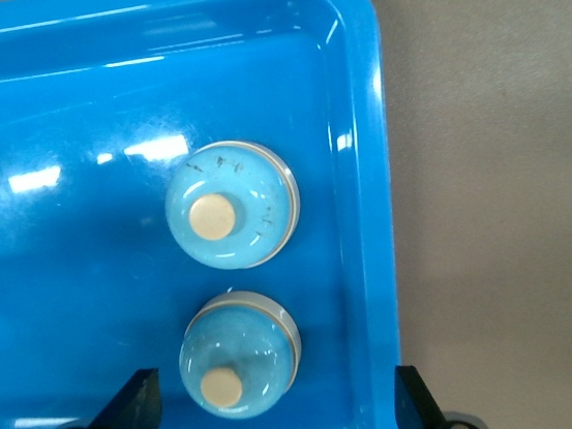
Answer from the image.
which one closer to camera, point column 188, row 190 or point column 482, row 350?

Point column 188, row 190 is closer.

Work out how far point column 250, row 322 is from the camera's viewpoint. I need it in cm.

20 cm or so.

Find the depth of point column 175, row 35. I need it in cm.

Maybe 19 cm.

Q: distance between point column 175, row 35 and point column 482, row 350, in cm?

Looks like 22 cm.

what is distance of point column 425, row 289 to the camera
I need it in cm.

The depth is 21 cm.

